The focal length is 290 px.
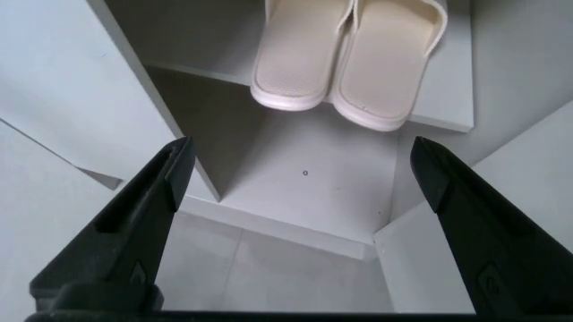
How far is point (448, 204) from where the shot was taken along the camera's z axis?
0.10 meters

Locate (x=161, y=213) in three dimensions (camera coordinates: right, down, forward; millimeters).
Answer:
(-39, 17, 94)

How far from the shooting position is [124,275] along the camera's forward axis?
0.231 ft

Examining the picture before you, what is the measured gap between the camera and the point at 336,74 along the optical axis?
241 millimetres

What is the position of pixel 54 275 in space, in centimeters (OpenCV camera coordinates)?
(-5.1, 2.5, 6.4)

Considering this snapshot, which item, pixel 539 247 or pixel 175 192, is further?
pixel 175 192

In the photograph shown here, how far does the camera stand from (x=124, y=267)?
0.07m

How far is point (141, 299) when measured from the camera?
0.06 meters

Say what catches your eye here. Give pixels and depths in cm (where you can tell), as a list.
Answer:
- bottom compartment floor (304, 179)
- cream slippers (348, 54): 24.1 cm

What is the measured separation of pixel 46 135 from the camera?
34.6 centimetres

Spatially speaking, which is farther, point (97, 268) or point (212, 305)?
point (212, 305)

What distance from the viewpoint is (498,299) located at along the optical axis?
0.07m

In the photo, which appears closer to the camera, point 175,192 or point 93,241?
point 93,241

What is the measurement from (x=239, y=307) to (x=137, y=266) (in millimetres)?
462

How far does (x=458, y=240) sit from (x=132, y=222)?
0.316 feet

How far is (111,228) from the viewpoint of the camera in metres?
0.08

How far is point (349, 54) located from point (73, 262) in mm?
230

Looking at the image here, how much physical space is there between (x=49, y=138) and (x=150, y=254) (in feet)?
1.20
